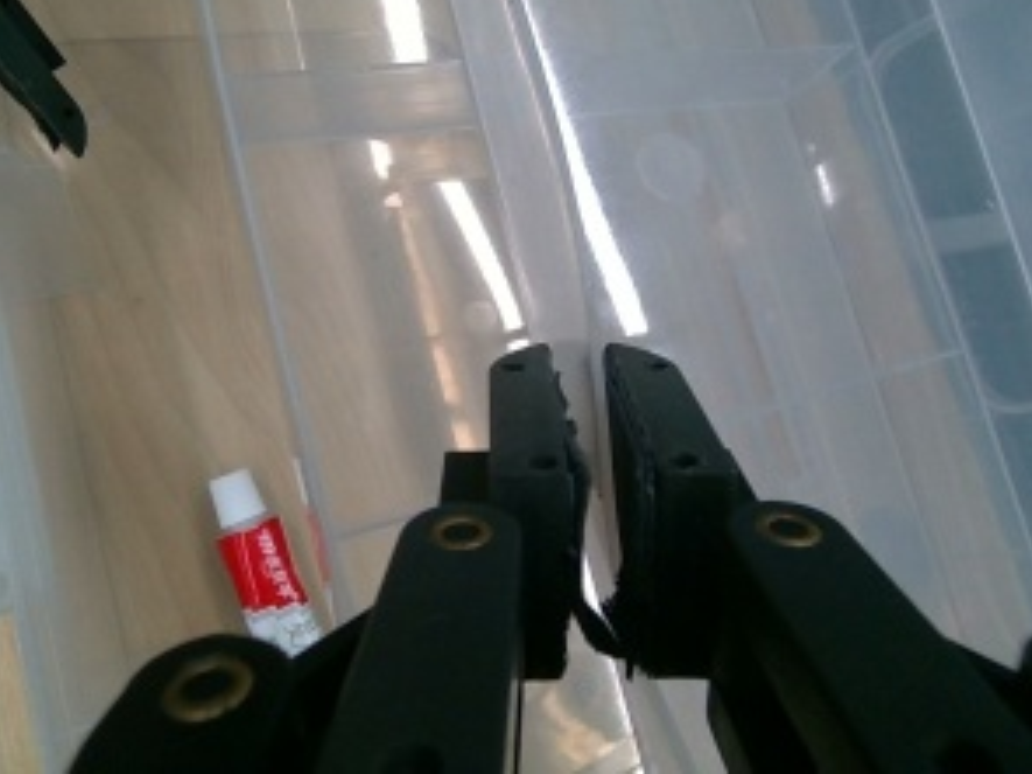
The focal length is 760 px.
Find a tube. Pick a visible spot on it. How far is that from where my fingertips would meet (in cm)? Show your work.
Where the fingertips would meet: pixel (573, 398), depth ~ 11.2 cm
Tube: pixel (264, 565), depth ~ 23.7 cm
Forward = object depth - fingertip depth = 23.7 - 11.2 = 12.5 cm
Right of the fingertips ~ -8.7 cm
Down from the fingertips ~ 6.0 cm
Distance = sqrt(forward**2 + right**2 + down**2) = sqrt(12.5**2 + (-8.7)**2 + 6.0**2) = 16.4 cm
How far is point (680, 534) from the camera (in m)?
0.079
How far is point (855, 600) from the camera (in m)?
0.062
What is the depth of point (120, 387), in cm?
25.3
